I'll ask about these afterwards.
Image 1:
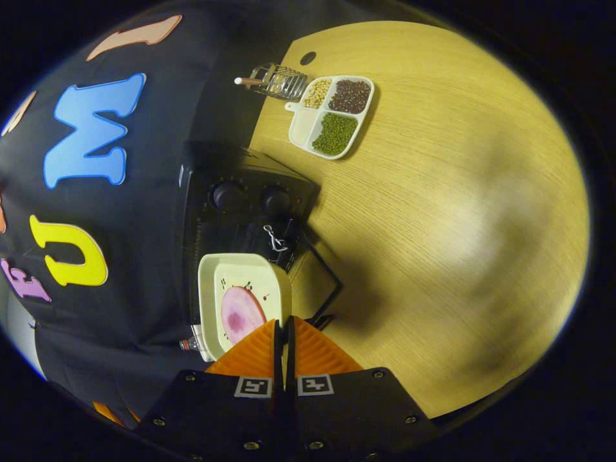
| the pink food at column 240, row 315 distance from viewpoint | 18 centimeters. |
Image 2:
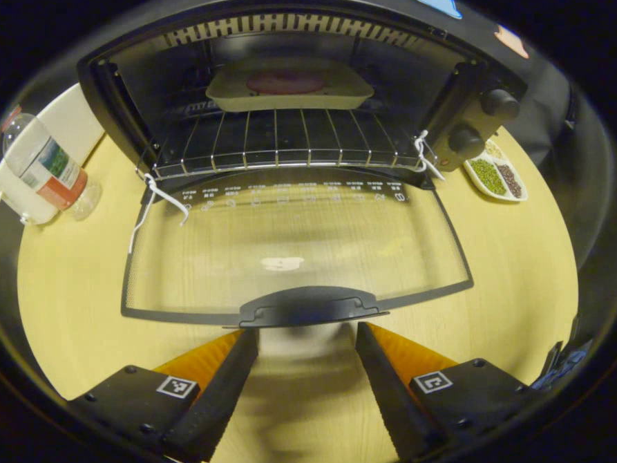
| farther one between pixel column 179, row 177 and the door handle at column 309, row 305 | Pixel column 179, row 177. |
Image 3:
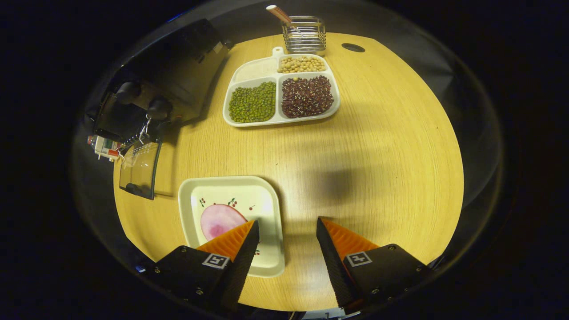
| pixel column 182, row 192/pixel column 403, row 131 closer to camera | Pixel column 403, row 131. |
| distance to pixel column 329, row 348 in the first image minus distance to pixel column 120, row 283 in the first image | -38 centimeters. |
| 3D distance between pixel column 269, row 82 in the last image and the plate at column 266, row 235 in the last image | 27 centimeters. |
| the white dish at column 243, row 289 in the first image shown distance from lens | 18 centimeters. |
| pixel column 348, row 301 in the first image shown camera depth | 28 centimeters. |
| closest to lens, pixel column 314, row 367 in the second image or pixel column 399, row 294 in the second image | Pixel column 314, row 367 in the second image. |
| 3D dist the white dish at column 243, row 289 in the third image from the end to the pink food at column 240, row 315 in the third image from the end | 3 centimeters. |
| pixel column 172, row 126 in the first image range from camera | 37 centimeters. |
